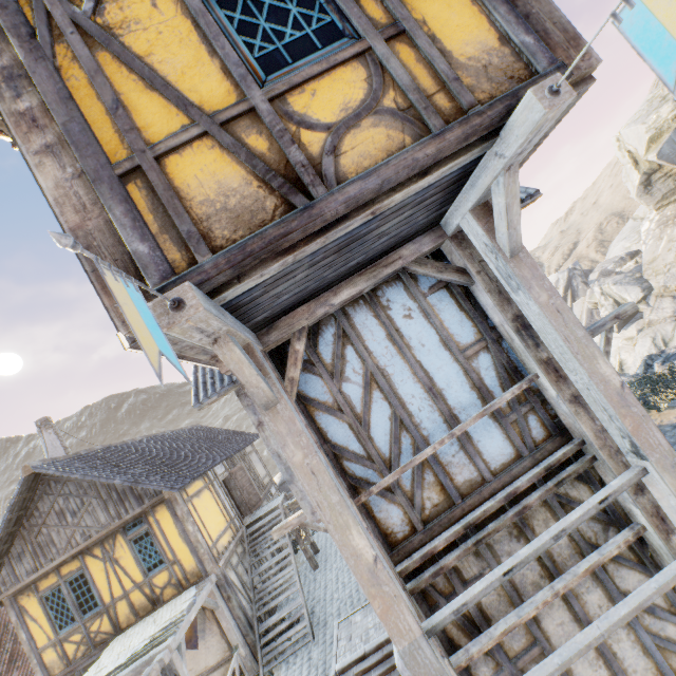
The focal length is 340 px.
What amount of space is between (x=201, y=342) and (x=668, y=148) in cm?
4026

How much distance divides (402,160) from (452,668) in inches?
180

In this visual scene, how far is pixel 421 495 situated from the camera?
387cm

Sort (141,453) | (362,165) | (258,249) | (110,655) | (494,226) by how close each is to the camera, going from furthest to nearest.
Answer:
(141,453), (110,655), (494,226), (362,165), (258,249)

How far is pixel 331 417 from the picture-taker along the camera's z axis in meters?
3.97

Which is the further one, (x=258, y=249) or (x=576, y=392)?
(x=576, y=392)

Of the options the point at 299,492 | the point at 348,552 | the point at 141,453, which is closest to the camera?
the point at 348,552

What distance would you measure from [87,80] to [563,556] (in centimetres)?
628

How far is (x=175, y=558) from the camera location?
1084 centimetres

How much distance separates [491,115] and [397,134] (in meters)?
0.69

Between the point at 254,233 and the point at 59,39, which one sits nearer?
the point at 254,233

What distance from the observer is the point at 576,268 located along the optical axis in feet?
128

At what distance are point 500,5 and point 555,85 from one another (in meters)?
1.07

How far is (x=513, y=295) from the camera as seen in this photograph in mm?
3453

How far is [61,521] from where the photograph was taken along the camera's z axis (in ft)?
35.1

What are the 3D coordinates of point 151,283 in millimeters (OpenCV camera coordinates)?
(-1204, -351, 2184)

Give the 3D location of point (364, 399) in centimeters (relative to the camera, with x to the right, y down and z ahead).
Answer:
(32, 73, 398)

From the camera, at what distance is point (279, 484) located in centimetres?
2355

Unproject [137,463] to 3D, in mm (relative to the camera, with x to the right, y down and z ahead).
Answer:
(-7324, 4580, 12367)

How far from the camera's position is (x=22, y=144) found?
2352 mm

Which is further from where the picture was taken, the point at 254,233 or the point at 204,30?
the point at 204,30

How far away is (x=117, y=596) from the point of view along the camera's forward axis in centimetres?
1065

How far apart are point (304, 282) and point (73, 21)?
256 centimetres
